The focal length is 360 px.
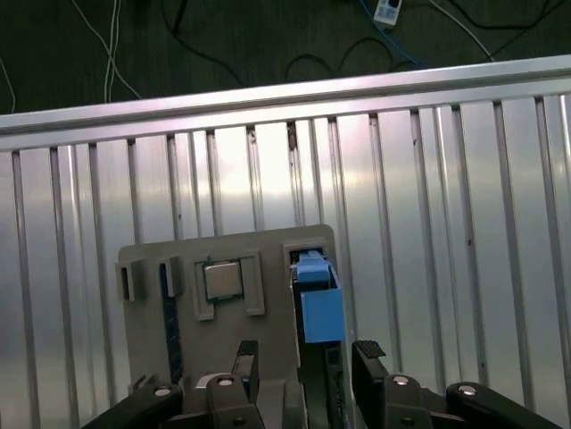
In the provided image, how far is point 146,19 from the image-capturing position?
1210 millimetres

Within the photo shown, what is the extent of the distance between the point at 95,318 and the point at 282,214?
211 mm

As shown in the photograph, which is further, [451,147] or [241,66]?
[241,66]

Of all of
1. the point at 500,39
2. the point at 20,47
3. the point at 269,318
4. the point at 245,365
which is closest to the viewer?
the point at 245,365

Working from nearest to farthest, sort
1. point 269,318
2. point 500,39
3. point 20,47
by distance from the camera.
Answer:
point 269,318, point 500,39, point 20,47

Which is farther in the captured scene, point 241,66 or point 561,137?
point 241,66

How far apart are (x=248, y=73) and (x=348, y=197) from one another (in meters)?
0.988

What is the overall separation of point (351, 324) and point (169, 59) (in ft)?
3.859

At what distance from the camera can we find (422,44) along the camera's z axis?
1176mm

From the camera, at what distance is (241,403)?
9.8cm

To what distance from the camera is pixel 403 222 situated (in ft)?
1.113

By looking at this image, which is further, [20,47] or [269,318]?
[20,47]

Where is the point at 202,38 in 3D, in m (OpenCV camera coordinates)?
(-0.275, -0.612, 1.199)

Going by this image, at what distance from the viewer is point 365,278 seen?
339 millimetres

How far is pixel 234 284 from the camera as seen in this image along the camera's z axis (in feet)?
1.070

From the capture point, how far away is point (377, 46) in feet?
3.868

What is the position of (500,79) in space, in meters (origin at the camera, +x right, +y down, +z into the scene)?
(0.211, -0.135, 0.340)

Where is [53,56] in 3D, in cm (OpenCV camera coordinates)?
(-81.2, -57.2, 123.8)

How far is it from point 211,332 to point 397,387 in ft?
0.832

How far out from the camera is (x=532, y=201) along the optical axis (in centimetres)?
33.5

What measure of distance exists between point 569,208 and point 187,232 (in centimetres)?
36.8

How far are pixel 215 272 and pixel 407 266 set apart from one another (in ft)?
0.594

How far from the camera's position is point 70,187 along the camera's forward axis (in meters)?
0.351
